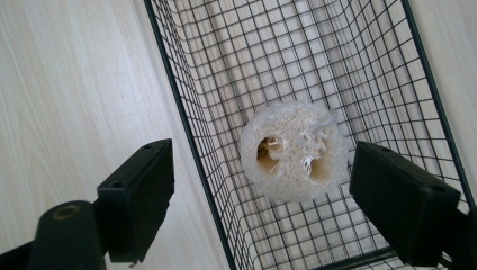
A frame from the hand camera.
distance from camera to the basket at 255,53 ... 0.223 metres.
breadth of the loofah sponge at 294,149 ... 0.060 metres.
